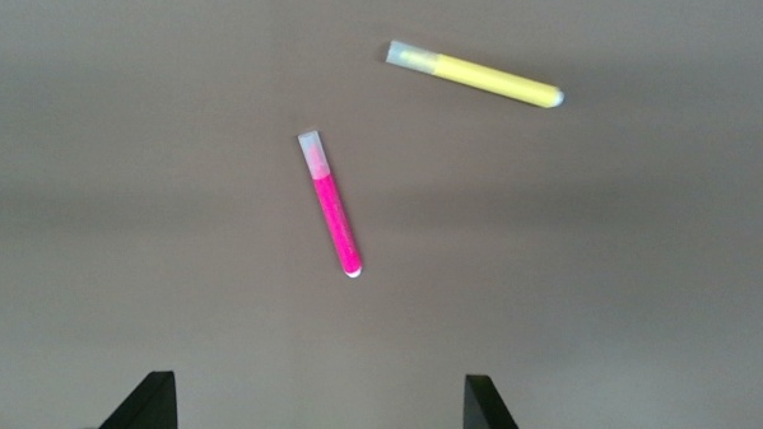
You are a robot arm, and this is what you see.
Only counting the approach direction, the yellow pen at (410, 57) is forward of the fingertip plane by 0.20 metres.
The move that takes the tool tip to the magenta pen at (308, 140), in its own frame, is 0.03 metres to the left, 0.09 metres up and 0.23 metres forward.
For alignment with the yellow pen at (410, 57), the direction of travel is right.
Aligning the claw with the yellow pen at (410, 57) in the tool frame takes 0.05 metres to the right and 0.14 metres up.
